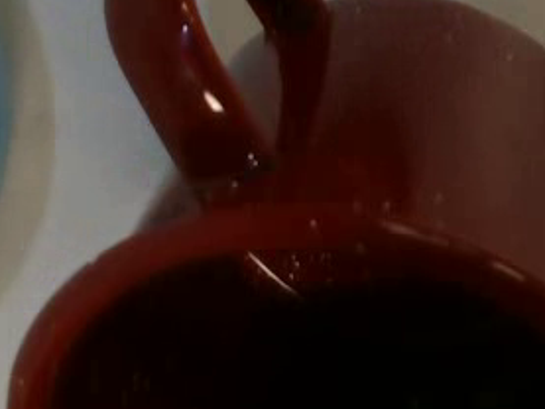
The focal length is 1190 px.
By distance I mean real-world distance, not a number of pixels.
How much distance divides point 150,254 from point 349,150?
27 mm

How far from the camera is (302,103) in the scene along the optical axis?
155mm

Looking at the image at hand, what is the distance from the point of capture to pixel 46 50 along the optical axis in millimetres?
302

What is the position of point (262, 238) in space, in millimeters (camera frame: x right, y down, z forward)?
(-1, 4, 130)

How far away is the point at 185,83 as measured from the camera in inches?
5.29

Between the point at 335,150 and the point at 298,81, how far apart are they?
0.91 inches

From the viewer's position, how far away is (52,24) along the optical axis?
30.0cm

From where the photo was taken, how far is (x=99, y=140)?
0.303 meters

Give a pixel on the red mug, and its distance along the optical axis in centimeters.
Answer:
[402, 254], 12.9 centimeters

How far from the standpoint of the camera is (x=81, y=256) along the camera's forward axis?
31.2 centimetres

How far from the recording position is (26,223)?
314 mm

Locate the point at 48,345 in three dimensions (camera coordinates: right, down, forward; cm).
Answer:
(-2.6, 1.7, 14.6)

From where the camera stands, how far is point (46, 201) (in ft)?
1.021
